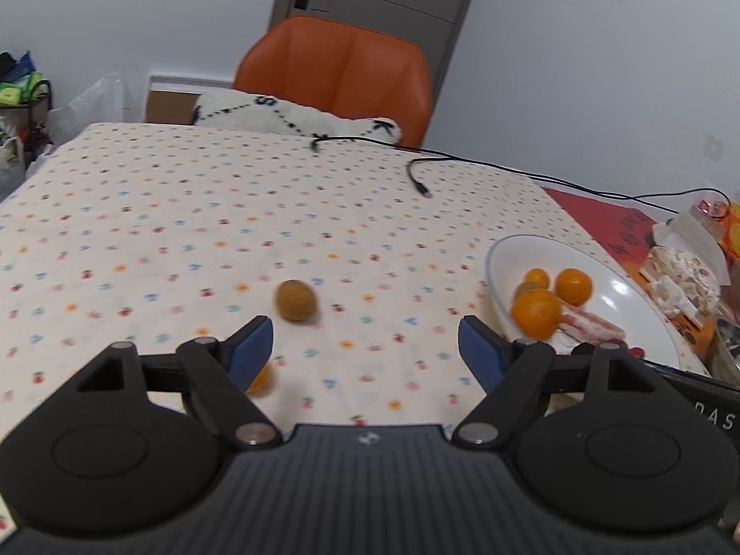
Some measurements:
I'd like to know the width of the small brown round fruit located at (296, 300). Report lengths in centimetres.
Roughly 2.5 cm
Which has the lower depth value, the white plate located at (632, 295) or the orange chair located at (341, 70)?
The white plate
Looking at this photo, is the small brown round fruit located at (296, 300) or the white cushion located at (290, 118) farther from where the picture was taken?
The white cushion
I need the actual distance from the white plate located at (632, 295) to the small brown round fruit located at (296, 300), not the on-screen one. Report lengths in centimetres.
Roughly 32.8 cm
